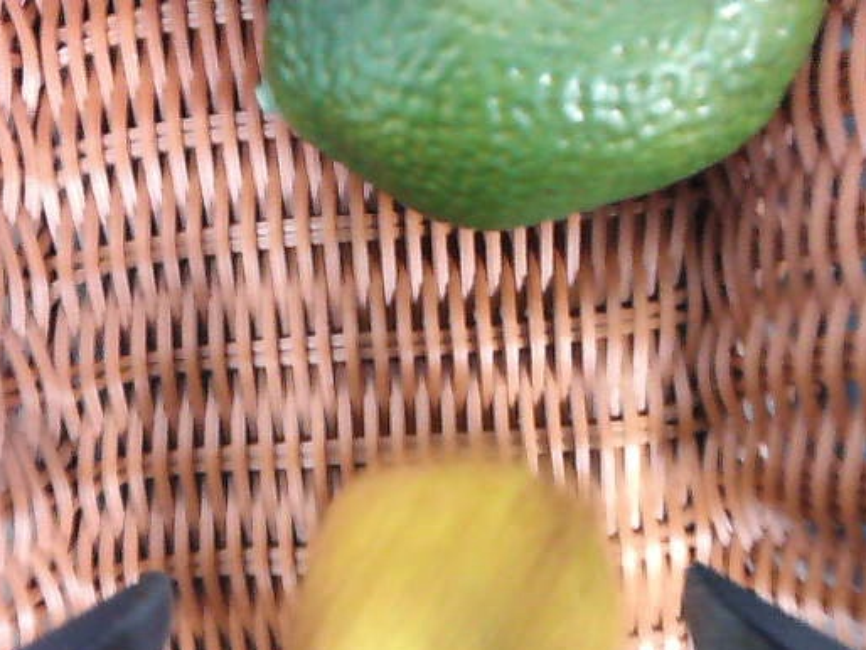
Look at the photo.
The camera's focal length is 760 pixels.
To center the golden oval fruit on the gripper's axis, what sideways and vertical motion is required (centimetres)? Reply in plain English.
0.2 cm right and 0.2 cm down should do it.

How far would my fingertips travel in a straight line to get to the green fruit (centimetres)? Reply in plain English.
Close to 7.5 cm.

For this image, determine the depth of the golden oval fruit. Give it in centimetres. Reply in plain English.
About 11.3 cm from the camera.

